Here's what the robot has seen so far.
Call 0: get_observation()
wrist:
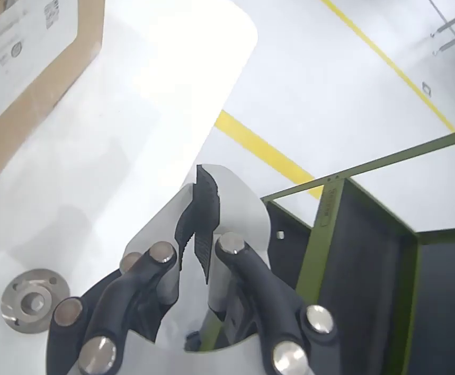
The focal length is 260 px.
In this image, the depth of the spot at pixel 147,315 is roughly 7.9 cm.
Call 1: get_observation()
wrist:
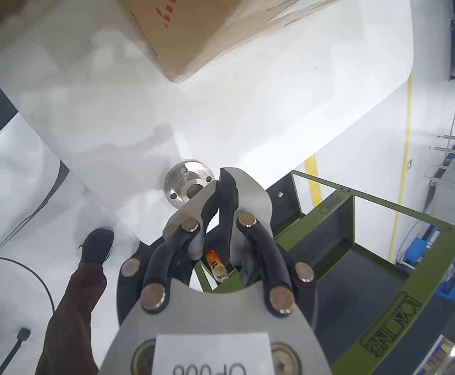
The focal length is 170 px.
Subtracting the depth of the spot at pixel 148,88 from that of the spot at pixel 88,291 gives 41.1 cm.
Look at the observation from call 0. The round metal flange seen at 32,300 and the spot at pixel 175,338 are 76.5 cm apart.
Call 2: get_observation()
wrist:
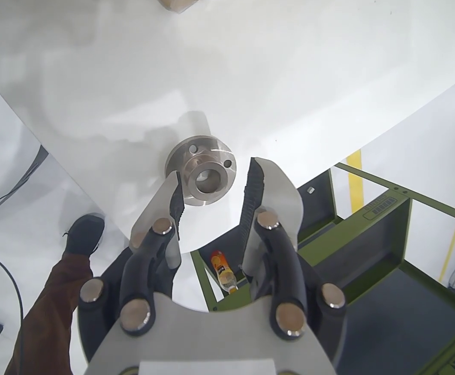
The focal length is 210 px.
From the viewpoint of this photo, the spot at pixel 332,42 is 16.2 cm away.
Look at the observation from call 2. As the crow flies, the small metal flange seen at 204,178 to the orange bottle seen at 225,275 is 75.1 cm.
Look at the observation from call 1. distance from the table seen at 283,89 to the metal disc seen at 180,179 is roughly 16.6 cm
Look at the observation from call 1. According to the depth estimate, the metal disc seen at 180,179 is 17.8 cm from the camera.
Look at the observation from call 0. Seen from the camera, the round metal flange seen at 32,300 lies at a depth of 20.3 cm.
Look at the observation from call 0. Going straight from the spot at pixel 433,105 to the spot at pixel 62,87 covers 291.5 cm.
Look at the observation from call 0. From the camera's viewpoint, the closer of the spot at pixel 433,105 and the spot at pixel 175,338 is the spot at pixel 175,338.
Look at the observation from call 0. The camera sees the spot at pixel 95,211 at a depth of 25.5 cm.
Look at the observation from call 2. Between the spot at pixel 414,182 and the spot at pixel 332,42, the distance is 184.4 cm.
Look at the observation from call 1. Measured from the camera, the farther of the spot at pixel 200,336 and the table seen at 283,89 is the table seen at 283,89.
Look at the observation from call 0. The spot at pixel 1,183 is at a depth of 22.0 cm.
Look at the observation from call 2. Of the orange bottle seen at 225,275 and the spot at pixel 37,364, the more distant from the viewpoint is the orange bottle seen at 225,275.
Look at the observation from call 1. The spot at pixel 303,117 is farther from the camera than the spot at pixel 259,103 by 3.1 cm.
